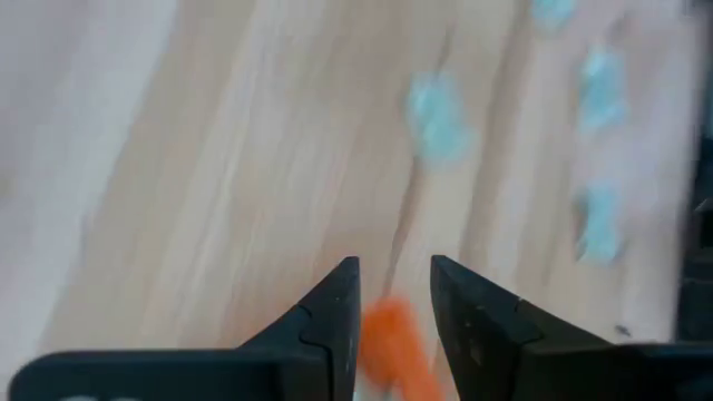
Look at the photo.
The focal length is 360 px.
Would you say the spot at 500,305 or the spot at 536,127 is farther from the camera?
The spot at 536,127
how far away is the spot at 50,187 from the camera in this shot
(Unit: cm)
Approximately 21.5 centimetres
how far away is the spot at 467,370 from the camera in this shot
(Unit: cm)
Approximately 8.0 centimetres
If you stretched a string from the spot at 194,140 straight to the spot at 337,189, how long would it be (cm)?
Approximately 9.8 centimetres
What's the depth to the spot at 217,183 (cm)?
Approximately 23.3 centimetres
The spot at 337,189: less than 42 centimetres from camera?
Yes
